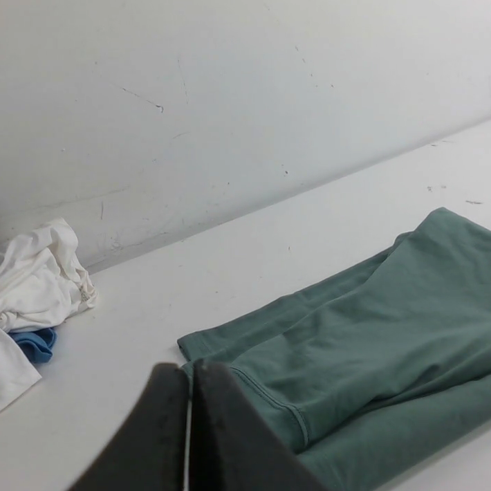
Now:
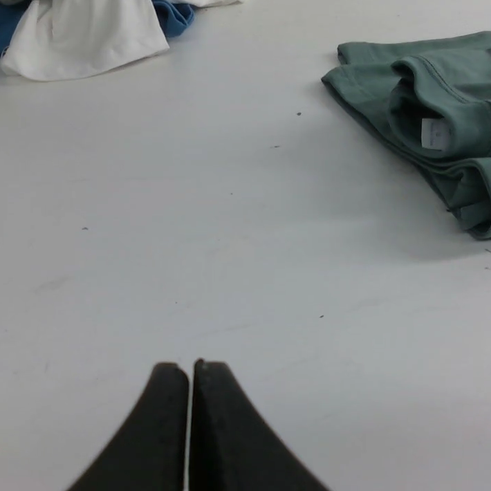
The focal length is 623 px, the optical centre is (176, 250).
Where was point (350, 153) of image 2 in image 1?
hidden
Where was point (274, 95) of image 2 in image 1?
hidden
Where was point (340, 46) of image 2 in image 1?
[179, 341]
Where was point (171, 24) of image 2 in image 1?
[38, 355]
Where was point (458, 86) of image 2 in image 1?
[268, 384]
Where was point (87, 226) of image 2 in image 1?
out of view
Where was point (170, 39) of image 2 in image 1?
[41, 367]
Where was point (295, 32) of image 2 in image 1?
[142, 330]
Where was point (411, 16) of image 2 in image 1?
[226, 292]
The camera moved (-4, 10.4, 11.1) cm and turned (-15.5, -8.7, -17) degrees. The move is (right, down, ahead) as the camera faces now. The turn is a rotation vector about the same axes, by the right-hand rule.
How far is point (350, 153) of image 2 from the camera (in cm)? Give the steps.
In image 1: hidden, so can't triangulate
Depth ≈ 41.7 cm
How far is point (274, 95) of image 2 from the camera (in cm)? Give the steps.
In image 1: hidden, so can't triangulate
Depth ≈ 48.8 cm
